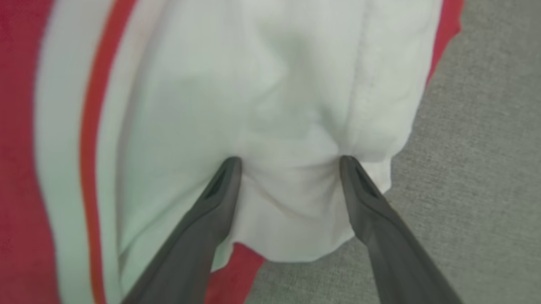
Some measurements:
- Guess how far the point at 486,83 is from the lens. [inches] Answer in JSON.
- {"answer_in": 3.4}
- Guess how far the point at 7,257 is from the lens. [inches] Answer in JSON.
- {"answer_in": 3.6}
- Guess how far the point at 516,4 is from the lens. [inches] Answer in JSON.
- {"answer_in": 3.3}
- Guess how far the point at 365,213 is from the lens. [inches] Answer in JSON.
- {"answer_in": 3.0}
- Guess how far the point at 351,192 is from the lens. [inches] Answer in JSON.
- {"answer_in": 3.4}
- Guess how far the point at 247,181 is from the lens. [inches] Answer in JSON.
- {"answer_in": 3.9}
